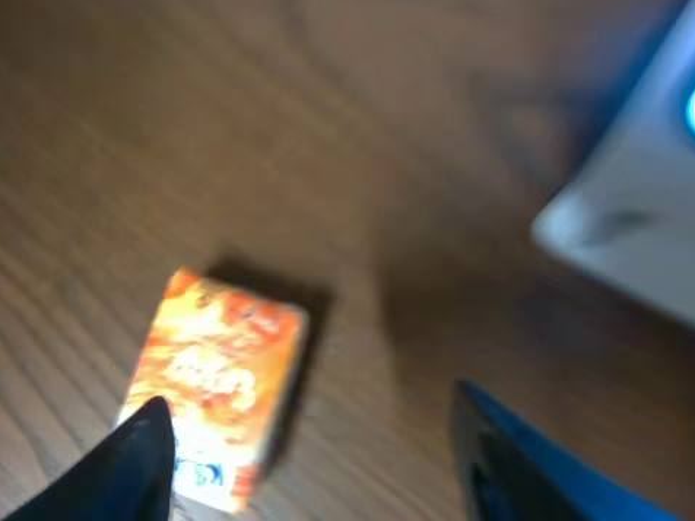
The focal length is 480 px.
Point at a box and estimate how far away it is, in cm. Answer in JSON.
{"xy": [218, 381], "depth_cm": 16.3}
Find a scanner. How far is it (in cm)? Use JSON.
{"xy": [682, 215], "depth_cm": 13.8}
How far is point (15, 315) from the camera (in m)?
0.212
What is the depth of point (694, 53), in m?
0.130
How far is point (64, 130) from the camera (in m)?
0.231
